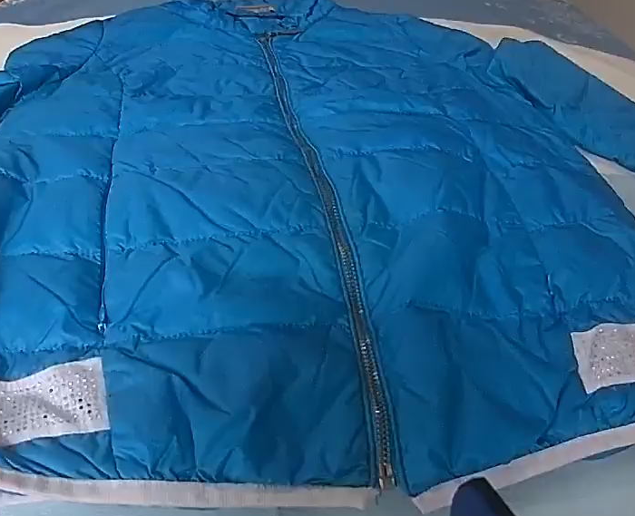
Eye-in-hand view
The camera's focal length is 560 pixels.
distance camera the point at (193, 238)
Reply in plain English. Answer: Estimated at 29.9 centimetres.
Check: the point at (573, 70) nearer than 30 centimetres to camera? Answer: no
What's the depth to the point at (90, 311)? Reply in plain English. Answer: The depth is 25.9 centimetres.
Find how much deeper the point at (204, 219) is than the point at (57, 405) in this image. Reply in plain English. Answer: Approximately 8.9 centimetres.
